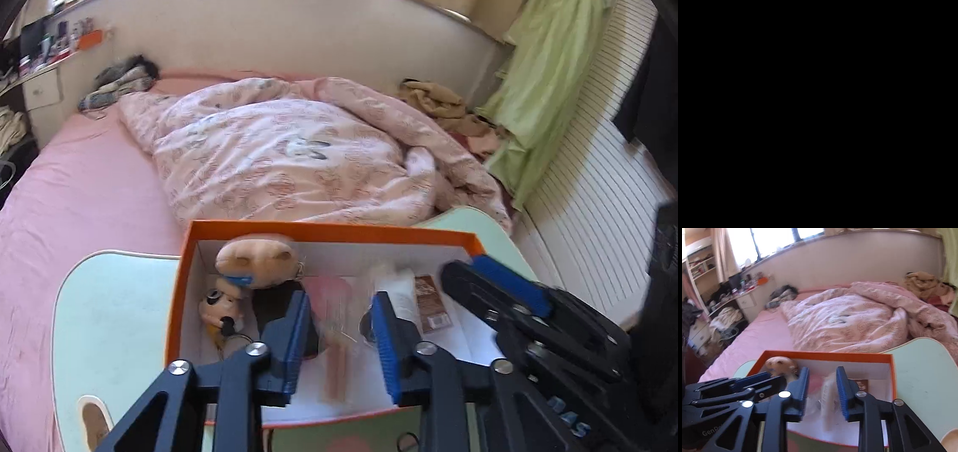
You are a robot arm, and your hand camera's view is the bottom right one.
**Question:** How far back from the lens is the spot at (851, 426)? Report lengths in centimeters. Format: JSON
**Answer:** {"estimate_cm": 15.2}

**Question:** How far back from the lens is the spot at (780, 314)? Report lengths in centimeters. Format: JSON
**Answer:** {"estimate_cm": 112.8}

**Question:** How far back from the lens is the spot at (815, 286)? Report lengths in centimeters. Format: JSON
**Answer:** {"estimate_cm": 127.8}

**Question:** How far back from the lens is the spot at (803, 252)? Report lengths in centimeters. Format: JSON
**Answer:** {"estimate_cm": 105.1}

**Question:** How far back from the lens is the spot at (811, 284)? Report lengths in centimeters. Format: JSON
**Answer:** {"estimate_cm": 128.1}

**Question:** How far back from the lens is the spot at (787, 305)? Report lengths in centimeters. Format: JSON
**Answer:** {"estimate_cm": 102.9}

